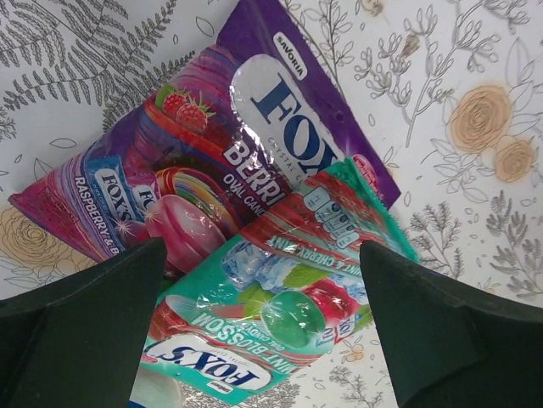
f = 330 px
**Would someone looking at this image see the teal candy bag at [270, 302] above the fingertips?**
No.

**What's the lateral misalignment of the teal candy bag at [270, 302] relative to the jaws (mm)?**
Right by 4 mm.

